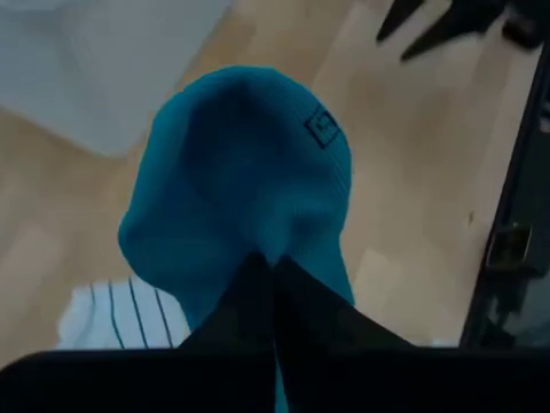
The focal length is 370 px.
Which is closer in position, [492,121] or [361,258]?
[361,258]

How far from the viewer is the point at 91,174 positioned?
13.59 inches

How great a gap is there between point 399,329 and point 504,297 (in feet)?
0.35

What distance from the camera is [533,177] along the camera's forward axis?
0.47 meters

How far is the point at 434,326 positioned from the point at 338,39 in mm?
347

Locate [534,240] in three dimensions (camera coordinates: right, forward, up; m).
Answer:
(0.245, 0.372, -0.032)

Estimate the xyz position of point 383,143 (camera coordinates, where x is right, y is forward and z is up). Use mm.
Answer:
(122, 435, 71)

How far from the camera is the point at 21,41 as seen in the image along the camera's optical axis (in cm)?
19.6

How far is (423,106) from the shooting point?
466 mm

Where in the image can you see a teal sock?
[238, 184]

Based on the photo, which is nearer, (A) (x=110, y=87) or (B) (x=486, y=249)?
(A) (x=110, y=87)

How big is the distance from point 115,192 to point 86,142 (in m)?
0.05

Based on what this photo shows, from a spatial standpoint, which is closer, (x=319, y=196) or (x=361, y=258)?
(x=319, y=196)

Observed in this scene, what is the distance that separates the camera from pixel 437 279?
0.40 m

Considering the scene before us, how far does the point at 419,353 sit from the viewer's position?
3.8 cm

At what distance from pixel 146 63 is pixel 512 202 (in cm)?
42.3

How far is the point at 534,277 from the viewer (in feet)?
1.21

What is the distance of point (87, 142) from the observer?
1.102 ft
